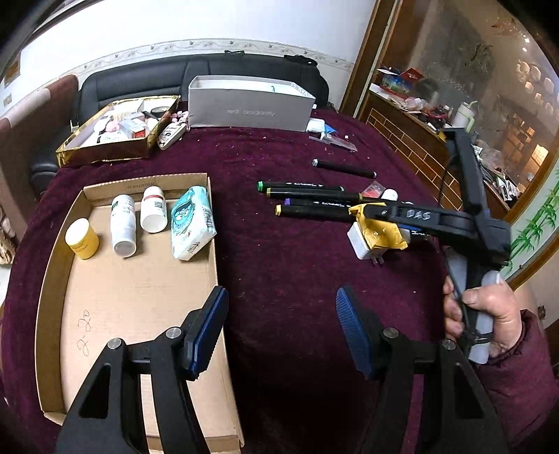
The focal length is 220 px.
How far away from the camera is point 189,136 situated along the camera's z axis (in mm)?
383

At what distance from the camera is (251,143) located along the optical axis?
40.7 cm

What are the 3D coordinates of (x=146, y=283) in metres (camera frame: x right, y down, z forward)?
(-0.140, 0.050, 0.188)

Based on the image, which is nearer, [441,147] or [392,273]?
[392,273]

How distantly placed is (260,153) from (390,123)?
42.74 inches

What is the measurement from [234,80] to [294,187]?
0.42 metres

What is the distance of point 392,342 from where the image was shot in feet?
0.22

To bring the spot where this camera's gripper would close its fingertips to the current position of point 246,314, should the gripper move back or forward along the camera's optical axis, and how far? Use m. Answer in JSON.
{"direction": "forward", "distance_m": 0.069}

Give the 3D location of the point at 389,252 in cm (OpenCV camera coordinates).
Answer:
(16.5, 2.5, 29.5)

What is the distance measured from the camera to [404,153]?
982mm

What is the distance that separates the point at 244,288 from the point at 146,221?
13.5 centimetres

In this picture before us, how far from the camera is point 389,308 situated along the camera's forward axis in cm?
23.4

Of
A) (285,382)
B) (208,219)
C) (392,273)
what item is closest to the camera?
(285,382)

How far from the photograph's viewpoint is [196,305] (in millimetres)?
190

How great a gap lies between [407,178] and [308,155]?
0.907 feet

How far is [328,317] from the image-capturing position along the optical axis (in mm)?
215

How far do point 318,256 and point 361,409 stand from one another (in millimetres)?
191

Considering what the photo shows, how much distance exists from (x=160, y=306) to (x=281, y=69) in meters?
1.57

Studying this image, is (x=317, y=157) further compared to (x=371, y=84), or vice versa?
(x=371, y=84)

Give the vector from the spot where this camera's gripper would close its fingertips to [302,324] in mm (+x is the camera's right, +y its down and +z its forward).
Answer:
(22, 56, 75)

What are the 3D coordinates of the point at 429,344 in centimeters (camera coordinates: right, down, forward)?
(6.3, 4.6, 6.6)

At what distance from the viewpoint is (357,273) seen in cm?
25.9

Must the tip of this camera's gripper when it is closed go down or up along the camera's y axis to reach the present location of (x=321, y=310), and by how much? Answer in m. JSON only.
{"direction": "down", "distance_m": 0.046}

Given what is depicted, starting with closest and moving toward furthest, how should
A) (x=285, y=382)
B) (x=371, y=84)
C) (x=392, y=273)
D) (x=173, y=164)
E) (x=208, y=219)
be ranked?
(x=285, y=382) < (x=208, y=219) < (x=392, y=273) < (x=173, y=164) < (x=371, y=84)

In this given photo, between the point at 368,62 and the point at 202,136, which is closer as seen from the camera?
the point at 202,136

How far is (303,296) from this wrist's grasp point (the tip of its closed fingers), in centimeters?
10.3

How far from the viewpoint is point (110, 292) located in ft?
0.55
